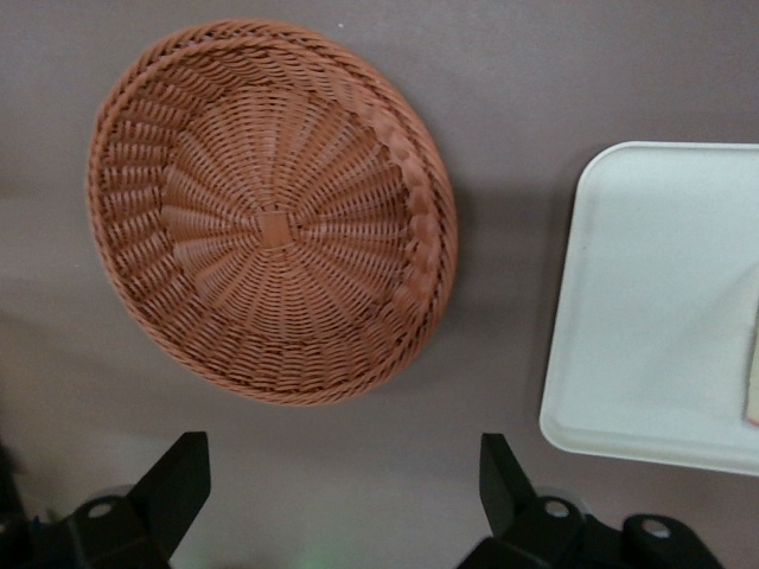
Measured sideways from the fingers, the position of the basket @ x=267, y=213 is 8 centimeters left.
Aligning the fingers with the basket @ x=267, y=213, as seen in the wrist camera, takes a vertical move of 8 centimeters up.
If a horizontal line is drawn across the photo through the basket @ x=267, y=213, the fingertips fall below it.
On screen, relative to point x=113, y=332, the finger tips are lower.
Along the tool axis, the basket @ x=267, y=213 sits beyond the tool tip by 23 centimeters.
